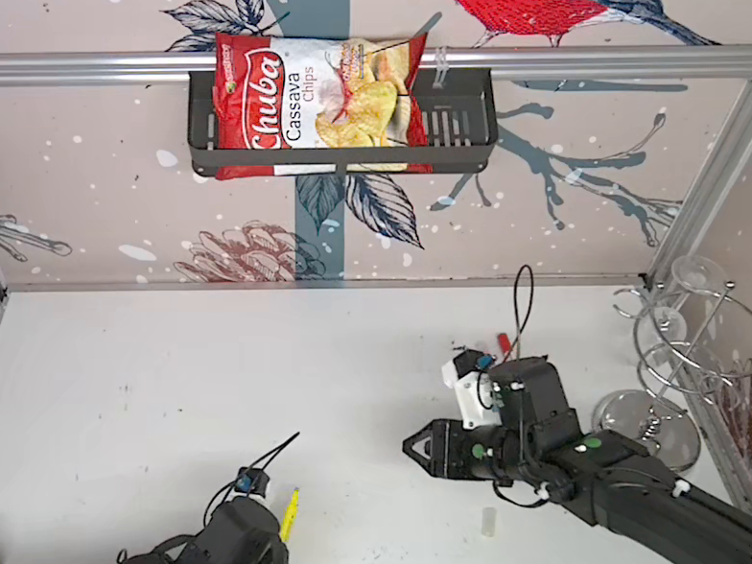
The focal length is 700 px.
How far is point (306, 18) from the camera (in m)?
0.934
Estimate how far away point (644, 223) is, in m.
1.187
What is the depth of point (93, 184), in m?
1.127
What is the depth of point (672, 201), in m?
1.147
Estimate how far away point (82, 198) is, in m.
1.135
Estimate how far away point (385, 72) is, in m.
0.870
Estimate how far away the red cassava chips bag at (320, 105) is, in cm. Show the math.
Opposite edges: (318, 37), (323, 173)
Physical span ≈ 16.5 cm
Span in pixels = √((323 − 318)² + (173 − 37)²) = 136 px
Distance = focal length × physical span ÷ span in pixels = 700 × 16.5 ÷ 136 = 84.9 cm
